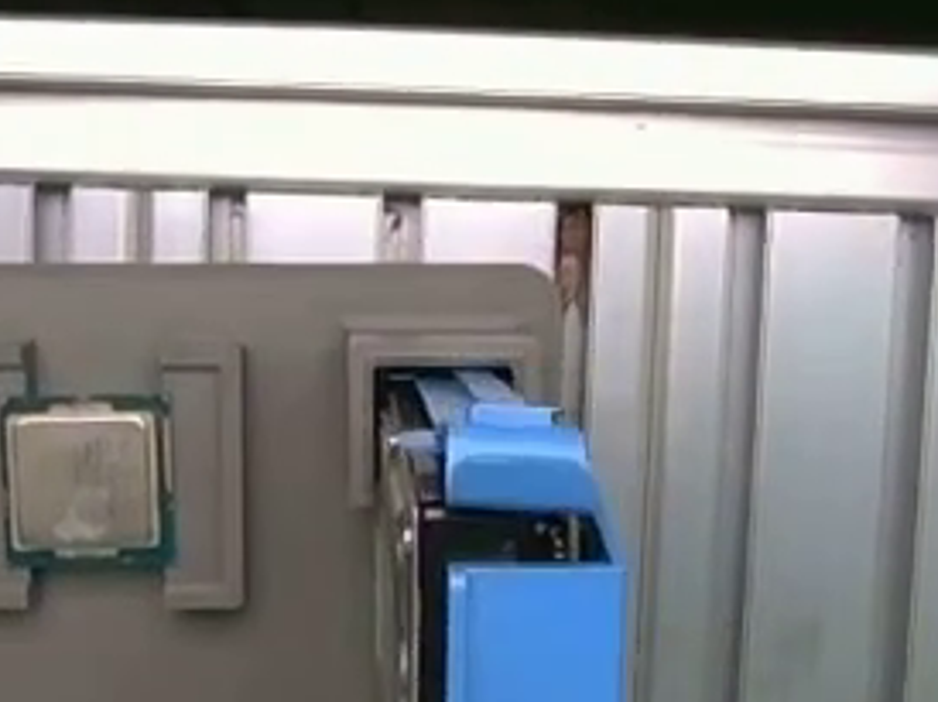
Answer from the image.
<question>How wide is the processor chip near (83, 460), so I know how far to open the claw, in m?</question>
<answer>0.034 m</answer>
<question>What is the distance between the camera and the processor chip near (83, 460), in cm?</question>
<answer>29.1 cm</answer>
